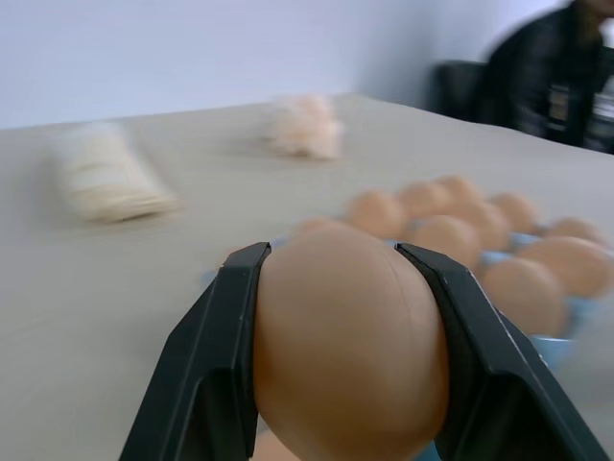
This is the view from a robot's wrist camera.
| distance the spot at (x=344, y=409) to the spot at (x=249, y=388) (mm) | 16 |
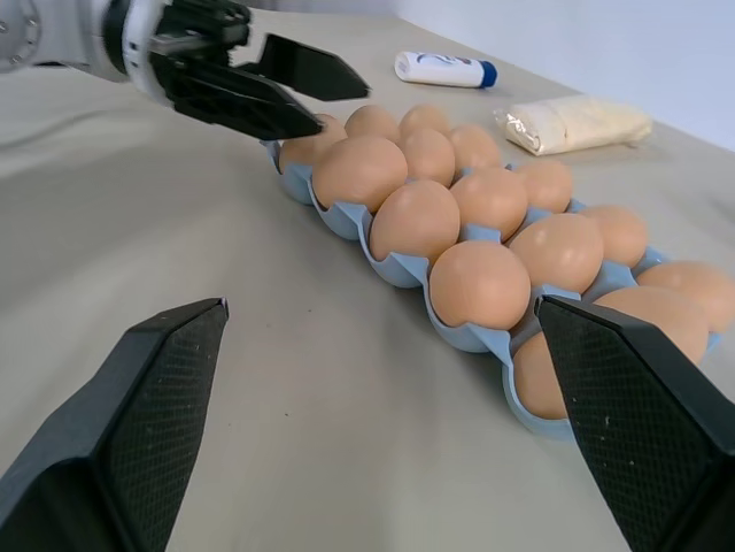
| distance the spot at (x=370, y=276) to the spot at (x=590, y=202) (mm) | 227 |
